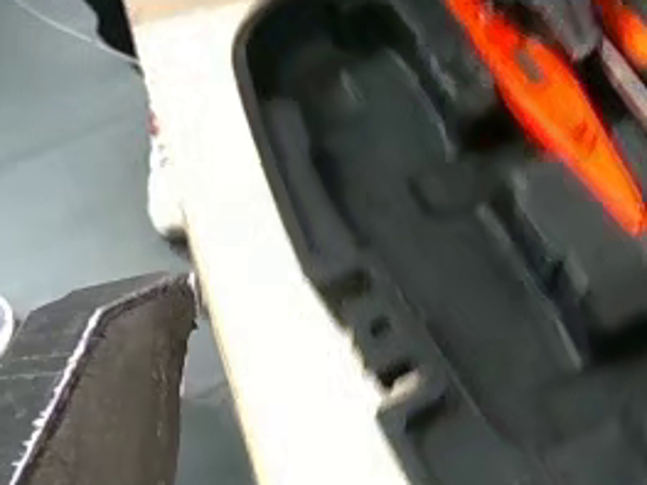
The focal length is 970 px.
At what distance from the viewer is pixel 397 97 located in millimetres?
276

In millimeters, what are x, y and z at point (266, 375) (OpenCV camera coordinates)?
(-13, 32, 236)

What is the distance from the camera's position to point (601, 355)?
8.50 inches

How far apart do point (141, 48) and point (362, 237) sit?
0.377 feet

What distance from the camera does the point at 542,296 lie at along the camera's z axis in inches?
8.99

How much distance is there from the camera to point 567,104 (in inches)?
9.67

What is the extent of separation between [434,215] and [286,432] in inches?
2.64

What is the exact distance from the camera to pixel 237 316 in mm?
248

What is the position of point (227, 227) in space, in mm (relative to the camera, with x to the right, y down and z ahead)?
(-25, -4, 266)

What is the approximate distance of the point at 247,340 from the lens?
0.243 m

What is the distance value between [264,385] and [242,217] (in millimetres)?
52

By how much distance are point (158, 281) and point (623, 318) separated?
0.141 meters

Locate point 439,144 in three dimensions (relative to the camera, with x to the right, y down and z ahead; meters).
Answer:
(0.032, -0.027, 0.264)

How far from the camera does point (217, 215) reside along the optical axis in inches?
10.61

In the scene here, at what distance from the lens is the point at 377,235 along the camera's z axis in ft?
0.815

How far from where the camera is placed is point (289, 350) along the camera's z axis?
0.238 meters
